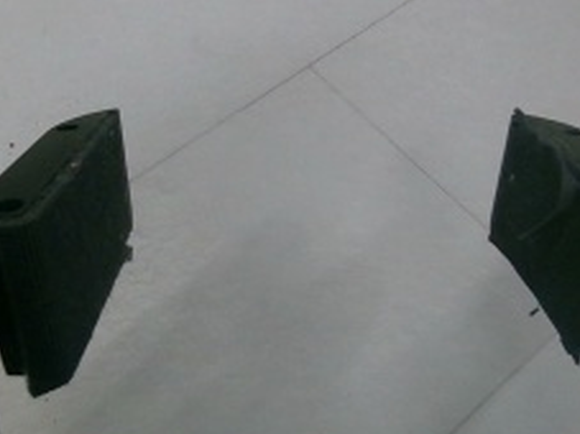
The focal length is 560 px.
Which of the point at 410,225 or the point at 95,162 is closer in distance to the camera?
the point at 95,162

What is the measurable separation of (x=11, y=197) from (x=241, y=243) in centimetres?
6.4

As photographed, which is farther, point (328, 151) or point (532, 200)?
point (328, 151)

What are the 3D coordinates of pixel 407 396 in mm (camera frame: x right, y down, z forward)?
(25, 38, 118)

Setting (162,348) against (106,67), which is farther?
(106,67)

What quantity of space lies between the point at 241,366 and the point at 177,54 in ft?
0.303

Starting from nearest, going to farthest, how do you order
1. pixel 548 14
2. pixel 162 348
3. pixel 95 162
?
pixel 95 162, pixel 162 348, pixel 548 14

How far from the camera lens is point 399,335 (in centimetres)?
12.4

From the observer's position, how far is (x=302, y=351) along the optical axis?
0.123 meters

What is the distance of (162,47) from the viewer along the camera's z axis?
0.534 ft

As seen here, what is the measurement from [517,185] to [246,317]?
64 millimetres

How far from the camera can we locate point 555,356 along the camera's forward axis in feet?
0.399

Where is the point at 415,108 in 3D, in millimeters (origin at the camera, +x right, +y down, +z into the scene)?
(34, -30, 152)

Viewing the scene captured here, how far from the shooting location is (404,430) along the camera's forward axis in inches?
4.55

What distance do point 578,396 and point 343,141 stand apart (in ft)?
0.261

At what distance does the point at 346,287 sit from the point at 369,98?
0.055m

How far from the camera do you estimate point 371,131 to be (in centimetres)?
14.8

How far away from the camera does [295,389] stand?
0.391 feet

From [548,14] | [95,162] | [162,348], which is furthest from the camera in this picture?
[548,14]

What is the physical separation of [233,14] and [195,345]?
0.334 feet

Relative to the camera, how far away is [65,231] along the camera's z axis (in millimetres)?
81

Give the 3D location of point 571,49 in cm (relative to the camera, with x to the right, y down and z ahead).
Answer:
(8.1, -4.8, 16.0)

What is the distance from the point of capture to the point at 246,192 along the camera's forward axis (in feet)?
0.461
